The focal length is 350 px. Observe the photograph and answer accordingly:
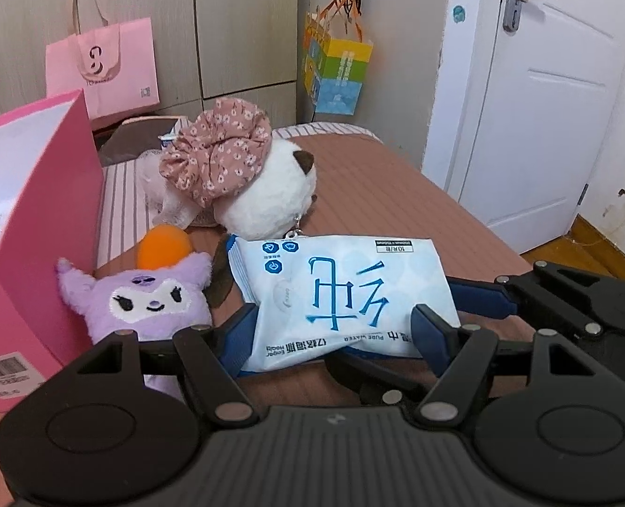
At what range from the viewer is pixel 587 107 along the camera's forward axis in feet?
2.666

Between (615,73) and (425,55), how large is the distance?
879mm

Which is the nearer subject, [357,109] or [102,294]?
[102,294]

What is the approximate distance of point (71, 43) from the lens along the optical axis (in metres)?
0.633

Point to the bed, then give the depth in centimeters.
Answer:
(377,183), 35.8 centimeters

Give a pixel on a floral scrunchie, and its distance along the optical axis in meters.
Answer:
[217, 150], 0.235 meters

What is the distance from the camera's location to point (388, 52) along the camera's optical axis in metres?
0.691

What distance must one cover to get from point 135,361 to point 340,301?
0.105 meters

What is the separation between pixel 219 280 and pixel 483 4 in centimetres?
70.9

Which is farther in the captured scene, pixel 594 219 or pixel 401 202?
pixel 594 219

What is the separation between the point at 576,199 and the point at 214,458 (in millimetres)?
1572

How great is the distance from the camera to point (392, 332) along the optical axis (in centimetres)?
16.0

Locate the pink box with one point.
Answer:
[48, 240]

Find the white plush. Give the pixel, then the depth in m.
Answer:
[274, 202], 0.244 m

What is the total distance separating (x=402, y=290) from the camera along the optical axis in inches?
6.81

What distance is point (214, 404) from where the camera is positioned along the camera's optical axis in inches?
2.54

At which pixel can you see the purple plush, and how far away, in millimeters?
[143,295], 177 millimeters

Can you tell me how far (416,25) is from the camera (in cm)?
58.9

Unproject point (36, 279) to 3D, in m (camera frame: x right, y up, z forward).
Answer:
(-0.142, -0.016, 0.137)

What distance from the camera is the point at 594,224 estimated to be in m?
1.163

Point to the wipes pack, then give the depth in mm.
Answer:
[343, 295], 166 mm

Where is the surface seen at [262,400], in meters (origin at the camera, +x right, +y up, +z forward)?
(-0.029, -0.082, 0.183)

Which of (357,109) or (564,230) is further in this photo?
(564,230)
